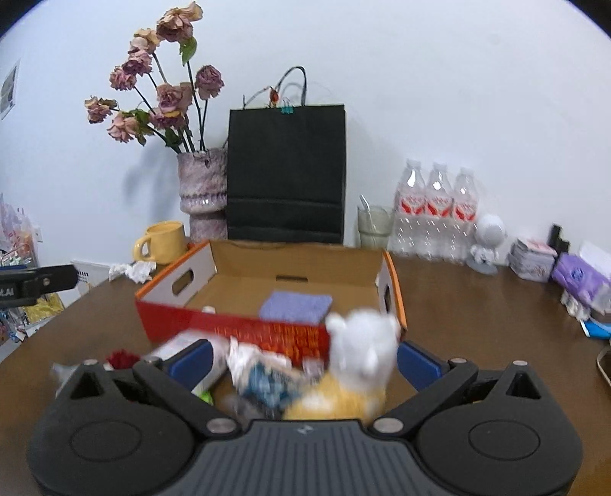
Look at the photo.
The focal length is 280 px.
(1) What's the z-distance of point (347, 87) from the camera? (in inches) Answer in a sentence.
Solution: The camera is 22 inches from point (347, 87).
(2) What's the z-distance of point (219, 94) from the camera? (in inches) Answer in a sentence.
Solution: The camera is 24 inches from point (219, 94).
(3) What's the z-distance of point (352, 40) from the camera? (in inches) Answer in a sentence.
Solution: The camera is 19 inches from point (352, 40).
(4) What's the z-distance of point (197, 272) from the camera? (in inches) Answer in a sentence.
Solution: The camera is 19 inches from point (197, 272).
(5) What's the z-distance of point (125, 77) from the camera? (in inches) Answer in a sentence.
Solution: The camera is 17 inches from point (125, 77).
